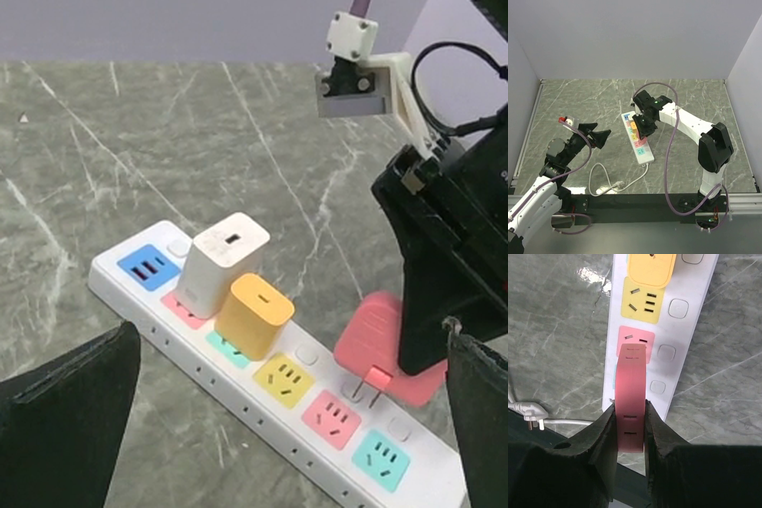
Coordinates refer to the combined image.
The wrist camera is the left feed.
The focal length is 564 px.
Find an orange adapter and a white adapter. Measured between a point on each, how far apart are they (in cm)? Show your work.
Orange adapter: at (254, 313), depth: about 36.1 cm
White adapter: at (223, 263), depth: about 35.7 cm
Difference in the image plane: about 3.8 cm
Depth difference = 36.1 - 35.7 = 0.4 cm
Distance = sqrt(difference in the image plane^2 + depth difference^2) = sqrt(3.8^2 + 0.4^2) = 3.8 cm
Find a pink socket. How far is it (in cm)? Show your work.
Location: (330, 420)
Opposite edges: (311, 402), (351, 435)
Size in pixels = sqrt((351 - 311)^2 + (435 - 402)^2) = 52 px
True size: about 3.4 cm
Depth = focal length * true size / size in pixels = 564 * 3.4 / 52 = 36.9 cm
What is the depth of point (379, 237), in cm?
59.2
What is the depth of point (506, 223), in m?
0.264
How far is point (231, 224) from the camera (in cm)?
38.4
